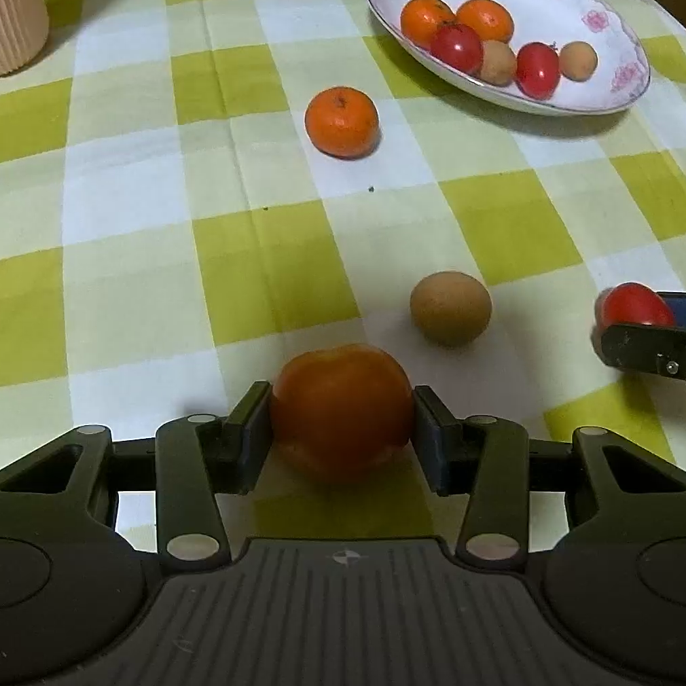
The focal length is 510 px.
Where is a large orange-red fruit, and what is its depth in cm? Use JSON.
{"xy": [341, 404], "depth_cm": 12.3}
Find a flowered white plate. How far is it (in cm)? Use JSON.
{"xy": [552, 9], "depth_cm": 30.0}
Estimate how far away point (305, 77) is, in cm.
25.0
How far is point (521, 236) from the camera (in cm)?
22.0
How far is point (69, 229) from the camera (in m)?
0.189
